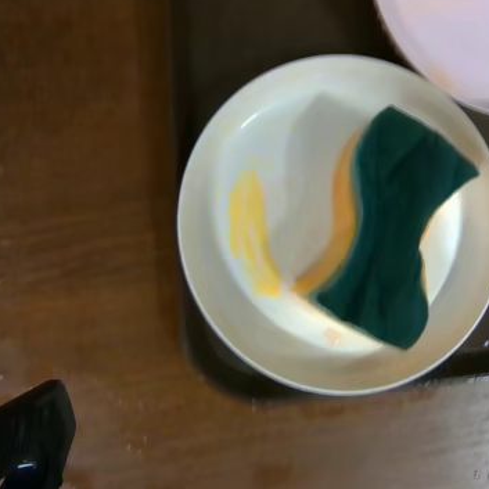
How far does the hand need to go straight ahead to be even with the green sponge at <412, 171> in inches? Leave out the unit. 6.3
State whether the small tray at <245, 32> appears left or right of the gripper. left
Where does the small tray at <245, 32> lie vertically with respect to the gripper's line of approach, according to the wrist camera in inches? up: 2.7
